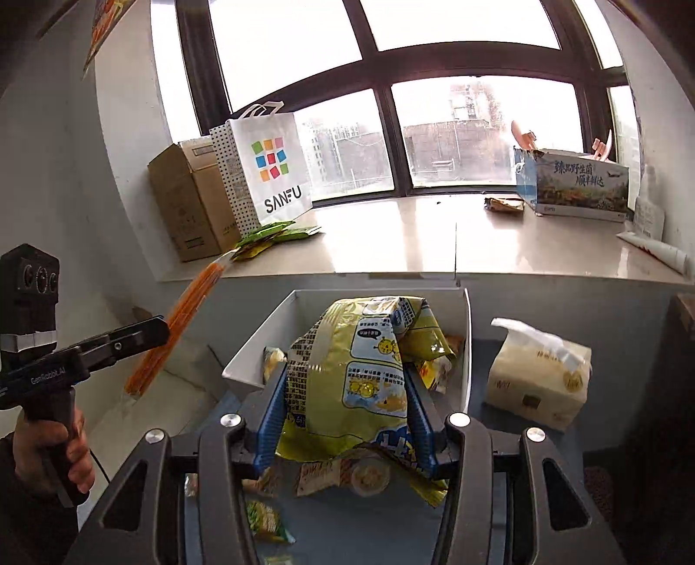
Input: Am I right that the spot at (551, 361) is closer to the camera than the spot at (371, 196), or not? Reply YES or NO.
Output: YES
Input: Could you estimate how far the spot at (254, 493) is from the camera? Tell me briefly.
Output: Depth: 10.8 in.
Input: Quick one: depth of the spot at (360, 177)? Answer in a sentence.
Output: The spot at (360, 177) sits about 36.1 in away.
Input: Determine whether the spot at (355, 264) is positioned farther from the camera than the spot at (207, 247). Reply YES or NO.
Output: NO
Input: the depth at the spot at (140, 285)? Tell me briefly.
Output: Roughly 33.7 in from the viewpoint.
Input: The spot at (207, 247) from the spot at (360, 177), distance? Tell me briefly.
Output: Close to 23.4 in.
